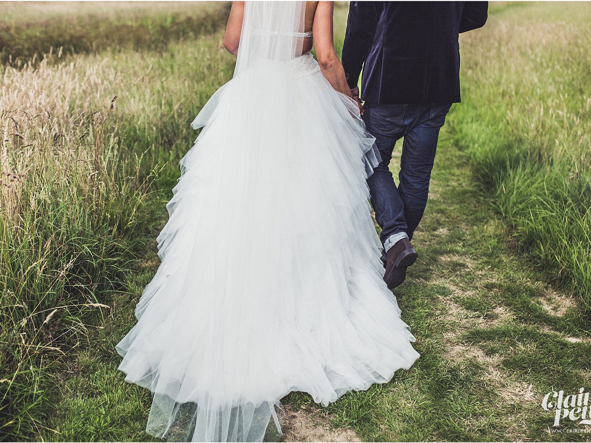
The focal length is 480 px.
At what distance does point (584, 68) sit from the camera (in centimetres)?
648

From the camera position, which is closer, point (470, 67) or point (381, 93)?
point (381, 93)

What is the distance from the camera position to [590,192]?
3.91m

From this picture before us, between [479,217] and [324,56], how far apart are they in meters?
2.62

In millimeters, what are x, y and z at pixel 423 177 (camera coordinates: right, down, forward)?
(866, -301, 3226)

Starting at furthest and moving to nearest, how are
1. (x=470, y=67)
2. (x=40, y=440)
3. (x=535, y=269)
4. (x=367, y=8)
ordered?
(x=470, y=67), (x=535, y=269), (x=367, y=8), (x=40, y=440)

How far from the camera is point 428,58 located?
9.45 ft

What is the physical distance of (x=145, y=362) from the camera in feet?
8.14

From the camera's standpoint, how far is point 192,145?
5.18 m

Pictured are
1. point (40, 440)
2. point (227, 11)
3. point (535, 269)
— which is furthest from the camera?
point (227, 11)

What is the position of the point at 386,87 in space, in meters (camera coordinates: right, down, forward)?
(0.56, -0.83, 2.94)

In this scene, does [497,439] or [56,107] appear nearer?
[497,439]

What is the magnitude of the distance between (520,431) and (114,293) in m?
2.55

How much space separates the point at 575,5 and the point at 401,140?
27.4 feet

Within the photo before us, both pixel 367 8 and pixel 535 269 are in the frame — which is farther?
pixel 535 269

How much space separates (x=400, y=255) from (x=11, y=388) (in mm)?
2165

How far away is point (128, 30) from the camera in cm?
852

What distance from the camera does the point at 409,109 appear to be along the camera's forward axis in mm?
3047

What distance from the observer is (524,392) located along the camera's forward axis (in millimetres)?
2501

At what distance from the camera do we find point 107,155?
3.63 m

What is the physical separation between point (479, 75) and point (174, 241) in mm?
6339

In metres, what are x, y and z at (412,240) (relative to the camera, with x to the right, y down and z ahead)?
(1.03, 0.17, 4.20)

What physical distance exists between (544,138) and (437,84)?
7.94 ft
